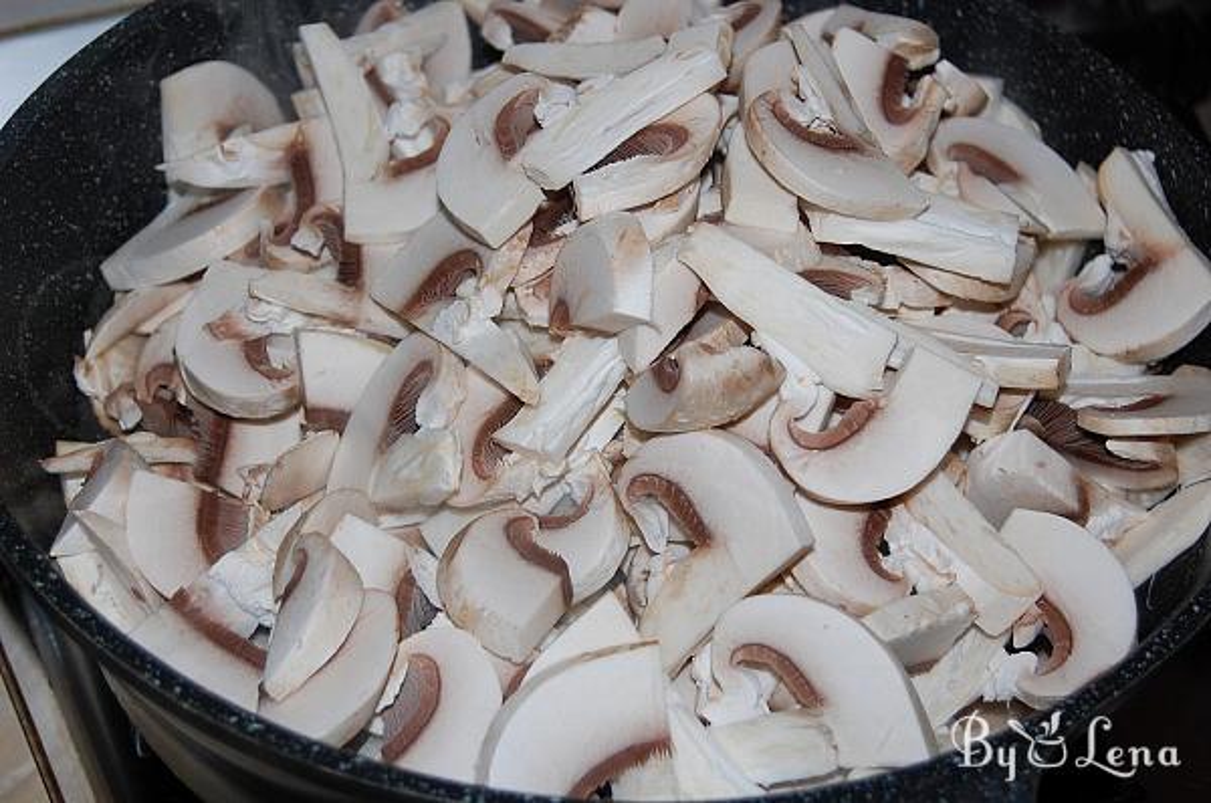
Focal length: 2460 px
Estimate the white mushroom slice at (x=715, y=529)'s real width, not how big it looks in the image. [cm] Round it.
5 centimetres
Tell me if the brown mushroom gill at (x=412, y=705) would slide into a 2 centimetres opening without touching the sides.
yes
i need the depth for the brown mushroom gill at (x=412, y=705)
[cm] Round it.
45 centimetres
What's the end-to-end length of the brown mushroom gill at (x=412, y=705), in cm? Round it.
2 centimetres
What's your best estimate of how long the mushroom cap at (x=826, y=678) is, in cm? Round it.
4 centimetres
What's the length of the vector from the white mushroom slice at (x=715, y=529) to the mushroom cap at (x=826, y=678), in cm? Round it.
4 centimetres
